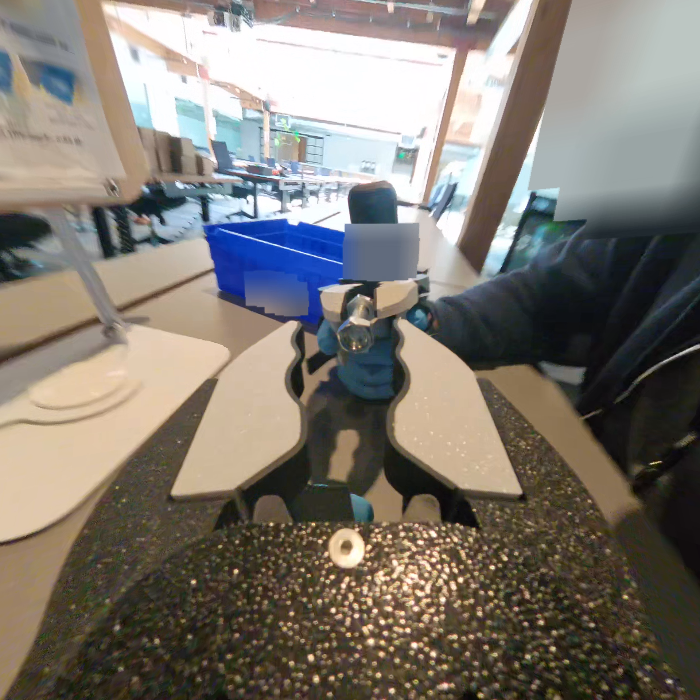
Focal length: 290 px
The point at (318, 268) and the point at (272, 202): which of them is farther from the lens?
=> the point at (272, 202)
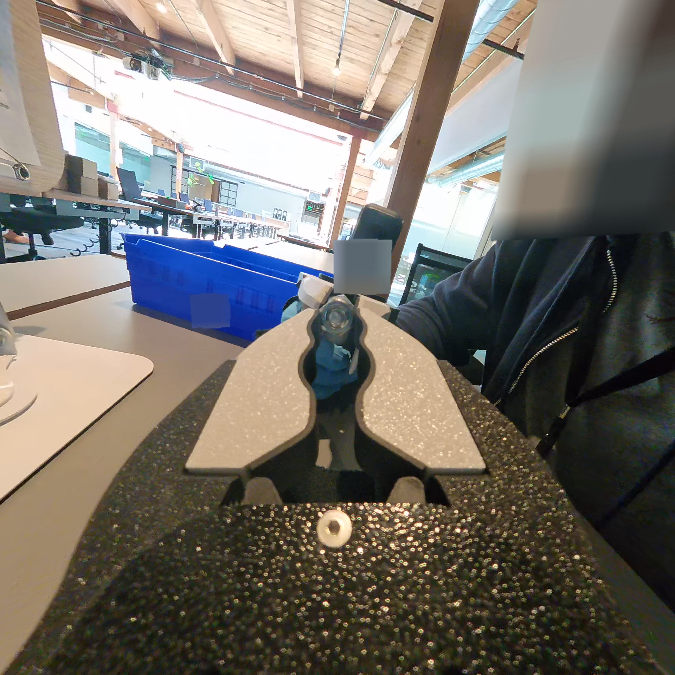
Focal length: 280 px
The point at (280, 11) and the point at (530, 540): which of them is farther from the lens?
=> the point at (280, 11)
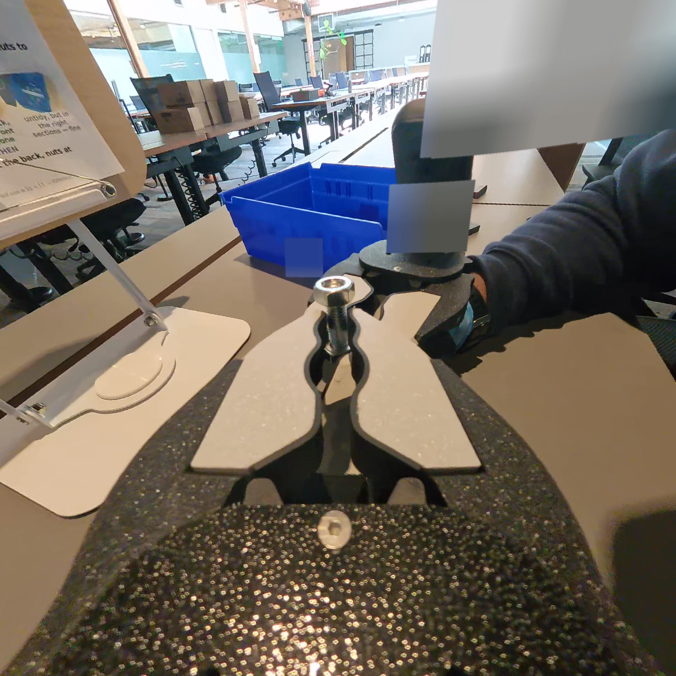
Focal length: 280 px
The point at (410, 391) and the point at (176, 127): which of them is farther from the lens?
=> the point at (176, 127)
